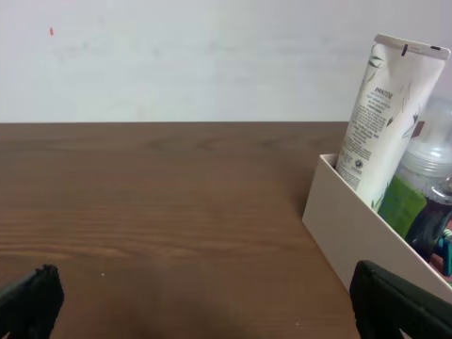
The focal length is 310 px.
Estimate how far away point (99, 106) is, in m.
0.591
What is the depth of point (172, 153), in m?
0.510
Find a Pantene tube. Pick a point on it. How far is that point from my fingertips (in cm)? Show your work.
Where the fingertips would meet: pixel (196, 278), depth ~ 9.5 cm
Pantene tube: pixel (407, 62), depth ~ 23.5 cm
Forward = object depth - fingertip depth = 23.5 - 9.5 = 14.0 cm
Right of the fingertips ~ 16.2 cm
Down from the fingertips ~ -11.8 cm
Straight-line distance = sqrt(forward**2 + right**2 + down**2) = sqrt(14.0**2 + 16.2**2 + (-11.8)**2) = 24.4 cm
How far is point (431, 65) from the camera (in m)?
0.222
